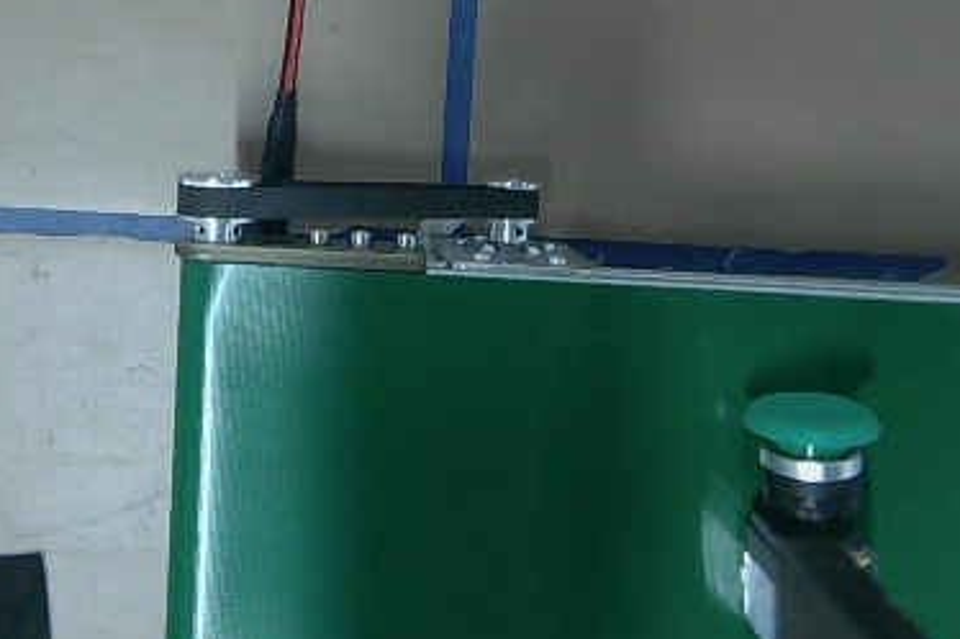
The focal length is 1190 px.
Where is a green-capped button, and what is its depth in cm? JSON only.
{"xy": [807, 424], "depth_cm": 36.6}
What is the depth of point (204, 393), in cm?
38.6
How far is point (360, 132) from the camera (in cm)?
45.1
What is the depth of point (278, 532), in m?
0.388
